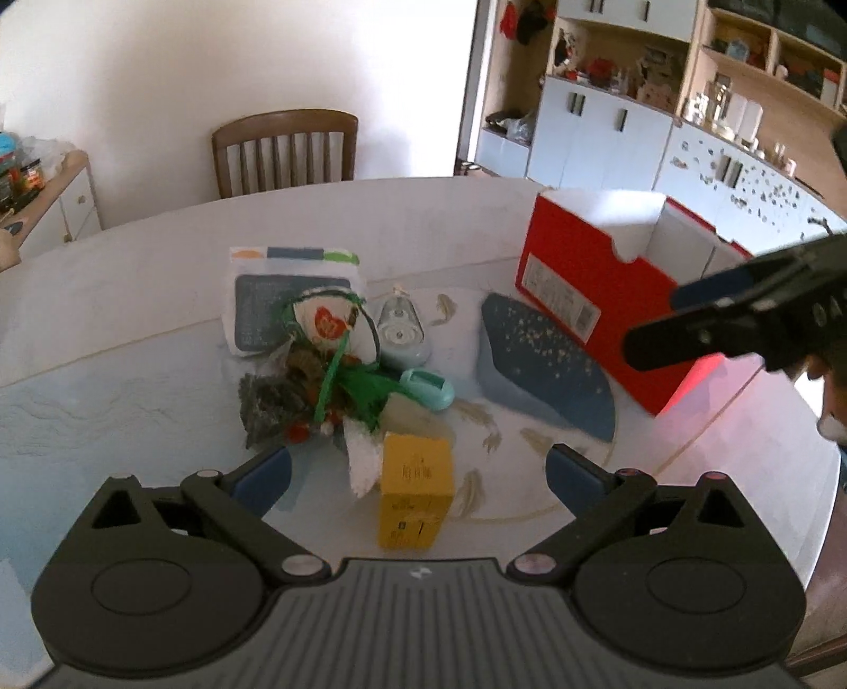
If you stood in front of the camera looking at it, would the red box near column 604, row 259 be on your left?
Answer: Yes.
Is the left half of the image free of the part of the cluttered sideboard near column 707, row 106?
Answer: Yes.
Suppose two copies of the cluttered sideboard near column 707, row 106 slid sideways at the same speed in opposite directions. Which way, right or left, is the one that exits the photo first going?
Answer: Right.
